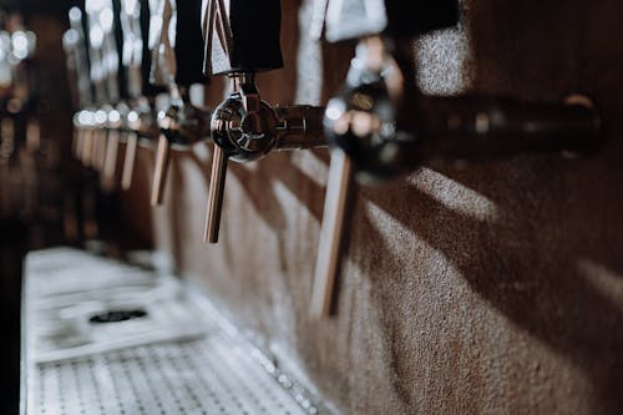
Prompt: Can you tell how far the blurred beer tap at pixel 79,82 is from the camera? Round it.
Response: 1.6 m

